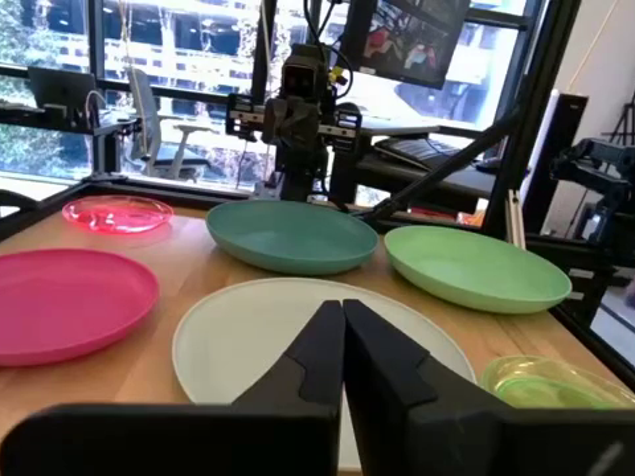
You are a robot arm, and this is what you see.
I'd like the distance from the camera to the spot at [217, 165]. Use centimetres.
294.7cm from the camera.
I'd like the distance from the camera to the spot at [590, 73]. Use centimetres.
268.4cm from the camera.
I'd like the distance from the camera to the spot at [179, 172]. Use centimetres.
279.7cm from the camera.
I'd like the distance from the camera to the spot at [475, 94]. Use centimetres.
305.9cm from the camera.
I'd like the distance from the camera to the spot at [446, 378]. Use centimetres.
6.6cm from the camera.
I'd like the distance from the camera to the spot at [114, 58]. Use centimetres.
280.7cm from the camera.
